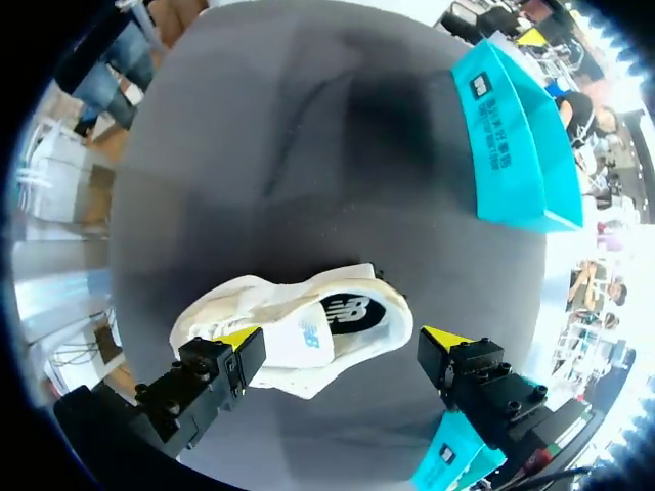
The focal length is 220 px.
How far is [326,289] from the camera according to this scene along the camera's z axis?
7.39 inches

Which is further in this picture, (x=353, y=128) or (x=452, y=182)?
(x=452, y=182)

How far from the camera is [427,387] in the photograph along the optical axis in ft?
1.050

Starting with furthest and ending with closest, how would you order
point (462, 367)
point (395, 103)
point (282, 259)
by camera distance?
point (395, 103) → point (282, 259) → point (462, 367)

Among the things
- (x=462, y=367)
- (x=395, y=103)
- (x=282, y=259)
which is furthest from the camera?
(x=395, y=103)

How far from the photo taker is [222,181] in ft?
0.794

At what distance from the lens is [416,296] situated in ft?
0.996

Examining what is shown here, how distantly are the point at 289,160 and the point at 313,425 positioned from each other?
41.9cm

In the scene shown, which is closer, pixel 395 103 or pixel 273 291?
pixel 273 291

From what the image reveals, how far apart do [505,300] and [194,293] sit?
0.560m

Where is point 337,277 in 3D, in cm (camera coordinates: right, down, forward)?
(-0.6, 3.1, 25.5)

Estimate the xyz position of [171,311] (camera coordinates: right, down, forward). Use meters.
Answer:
(-0.246, 0.086, 0.229)

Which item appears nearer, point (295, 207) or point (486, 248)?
point (295, 207)

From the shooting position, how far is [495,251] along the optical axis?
0.341 metres

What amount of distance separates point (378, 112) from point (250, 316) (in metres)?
0.331

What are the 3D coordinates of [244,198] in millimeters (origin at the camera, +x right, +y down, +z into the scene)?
(-126, -67, 250)

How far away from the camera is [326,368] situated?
19.0 centimetres

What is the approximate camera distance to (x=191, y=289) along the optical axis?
0.237 metres

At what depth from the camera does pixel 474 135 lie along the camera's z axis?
12.04 inches

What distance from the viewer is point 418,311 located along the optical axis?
0.306m

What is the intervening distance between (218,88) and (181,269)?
28.9 centimetres

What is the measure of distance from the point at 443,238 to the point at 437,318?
0.129 meters

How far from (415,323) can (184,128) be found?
47.0cm
